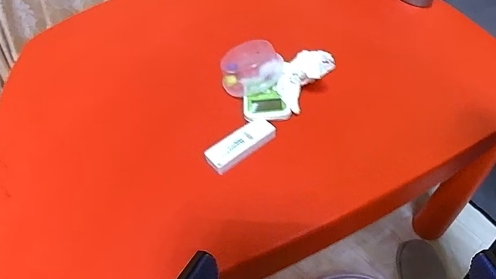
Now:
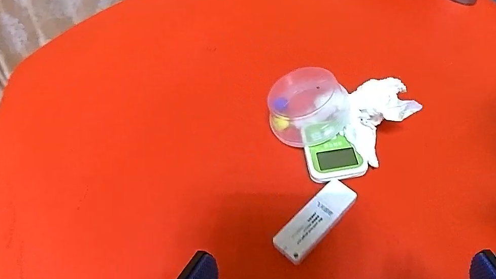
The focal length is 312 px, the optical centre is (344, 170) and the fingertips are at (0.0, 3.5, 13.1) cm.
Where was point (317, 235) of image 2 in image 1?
[237, 152]
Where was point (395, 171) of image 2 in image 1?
[313, 118]
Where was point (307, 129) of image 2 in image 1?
[248, 85]
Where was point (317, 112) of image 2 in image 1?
[257, 72]
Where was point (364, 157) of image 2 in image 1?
[288, 105]
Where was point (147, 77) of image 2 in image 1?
[136, 50]
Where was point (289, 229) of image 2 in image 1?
[217, 147]
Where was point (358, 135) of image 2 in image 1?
[285, 89]
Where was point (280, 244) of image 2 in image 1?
[209, 157]
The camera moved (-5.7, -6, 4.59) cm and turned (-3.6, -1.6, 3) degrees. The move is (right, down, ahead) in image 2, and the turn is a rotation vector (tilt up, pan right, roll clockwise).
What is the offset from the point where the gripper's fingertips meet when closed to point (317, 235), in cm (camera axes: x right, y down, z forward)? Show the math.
Match in image 1: (237, 152)
Lens distortion: small
With the camera's turn undone = (237, 152) rotated by (3.6, 1.6, -3) degrees = (245, 138)
Parallax in y = 138 - 235 = -97 px
Pixels from centre = 138 - 170 = -32 px
Depth = (focal length * move down - pixels from centre * move ahead) / parallax = (312 * (-6) - (-32) * 4.59) / (-97) = (-1872 - (-146.88)) / (-97) = -1725.12 / (-97) = 17.8 cm
Right of the camera = (x - centre x) * depth / focal length = (317 - 344) * 17.8 / 312 = -1.5 cm
Down from the camera = (y - centre y) * depth / focal length = (235 - 170) * 17.8 / 312 = 3.7 cm
Offset = (right, down, depth) - fingertips = (-1.5, 3.7, 17.8) - (0.0, 3.5, 13.1) = (-1.5, 0.2, 4.7) cm
Between the fingers? no
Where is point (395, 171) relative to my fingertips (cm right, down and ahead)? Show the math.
Match in image 1: (313, 118)
Lens distortion: small
With the camera's turn undone = (313, 118) rotated by (3.6, 1.6, -3) degrees = (318, 99)
Parallax in x = 318 - 395 = -77 px
Pixels from centre = 318 - 344 = -26 px
Depth = (focal length * move right - pixels from centre * move ahead) / parallax = (312 * (-5.7) - (-26) * 4.59) / (-77) = (-1778.4 - (-119.34)) / (-77) = -1659.06 / (-77) = 21.5 cm
Right of the camera = (x - centre x) * depth / focal length = (395 - 344) * 21.5 / 312 = 3.5 cm
Down from the camera = (y - centre y) * depth / focal length = (171 - 170) * 21.5 / 312 = 0.1 cm
Offset = (right, down, depth) - fingertips = (3.5, 0.1, 21.5) - (0.0, 3.5, 13.1) = (3.5, -3.4, 8.4) cm
Between the fingers? no
